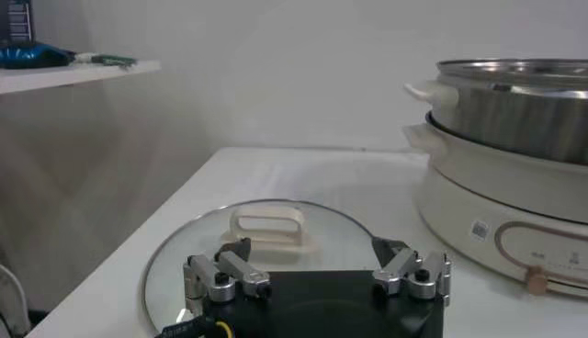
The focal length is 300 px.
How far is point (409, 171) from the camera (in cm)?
61.7
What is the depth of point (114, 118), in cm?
77.7
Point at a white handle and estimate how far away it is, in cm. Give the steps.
Location: (432, 92)
Endpoints: (412, 95), (457, 95)
Size in the image = 457 - 412 = 45 px
Physical size ≈ 4.8 cm
Depth = focal length × physical size / size in the image = 300 × 4.8 / 45 = 32.0 cm
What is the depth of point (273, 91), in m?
0.705
